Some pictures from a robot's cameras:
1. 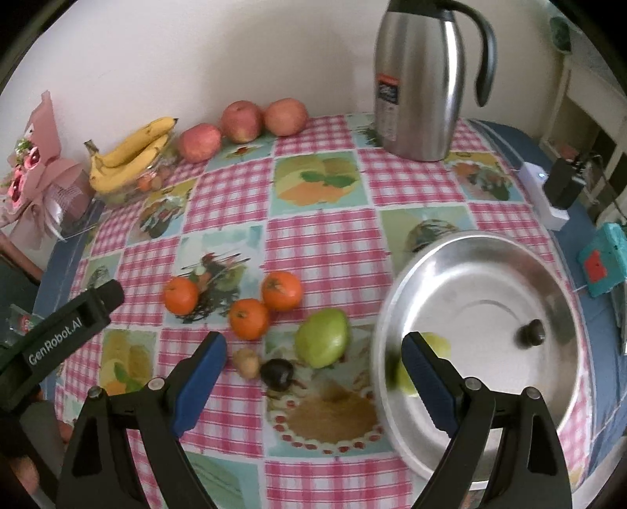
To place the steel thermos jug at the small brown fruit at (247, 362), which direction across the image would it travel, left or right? left
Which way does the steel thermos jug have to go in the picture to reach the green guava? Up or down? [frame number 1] down
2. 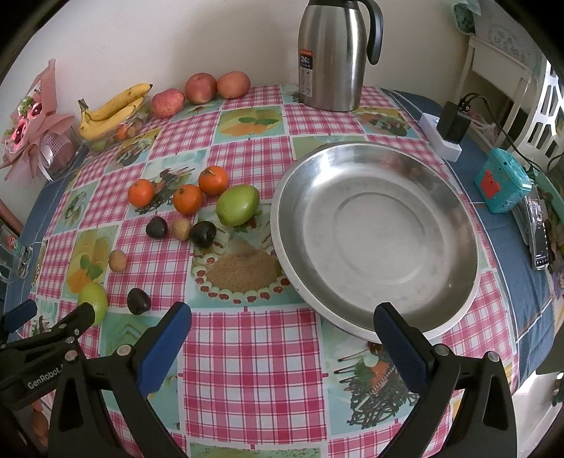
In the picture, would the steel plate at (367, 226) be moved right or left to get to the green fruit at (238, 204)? left
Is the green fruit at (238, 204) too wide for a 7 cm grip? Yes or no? no
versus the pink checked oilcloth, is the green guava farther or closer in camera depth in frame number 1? closer
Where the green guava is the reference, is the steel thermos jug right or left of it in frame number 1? right
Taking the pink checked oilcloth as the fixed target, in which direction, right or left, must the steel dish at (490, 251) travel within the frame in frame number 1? left
